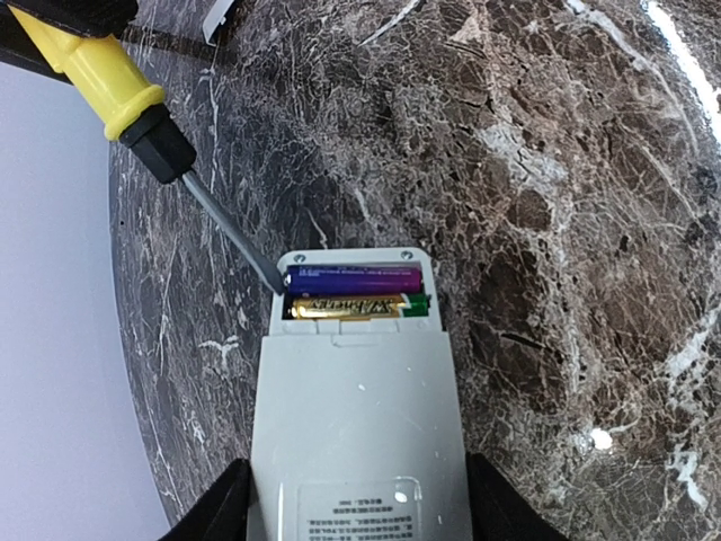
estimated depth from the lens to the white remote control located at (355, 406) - 94 mm
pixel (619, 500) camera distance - 106 mm
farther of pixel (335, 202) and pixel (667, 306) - Pixel (335, 202)
